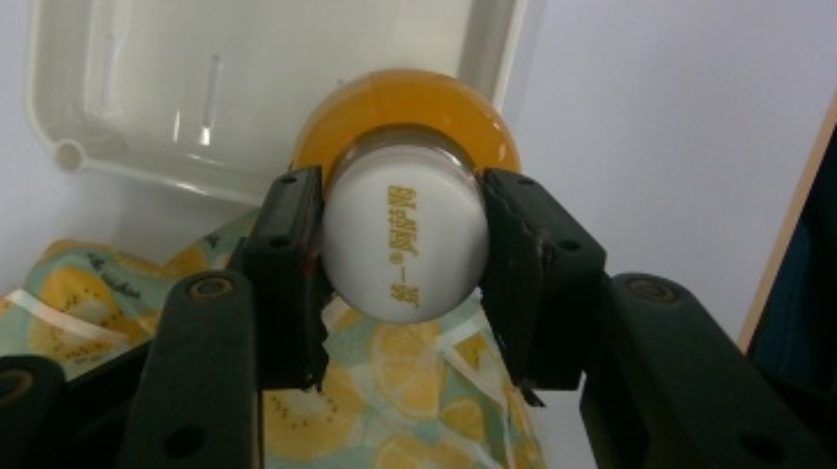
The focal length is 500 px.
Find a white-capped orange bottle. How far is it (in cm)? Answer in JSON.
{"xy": [405, 134], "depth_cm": 10.8}
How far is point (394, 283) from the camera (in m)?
0.094
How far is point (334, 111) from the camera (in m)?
0.129
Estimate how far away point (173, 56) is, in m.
0.248
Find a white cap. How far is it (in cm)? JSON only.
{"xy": [405, 228], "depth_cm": 9.1}
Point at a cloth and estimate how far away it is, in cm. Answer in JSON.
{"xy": [415, 405], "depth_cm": 19.8}
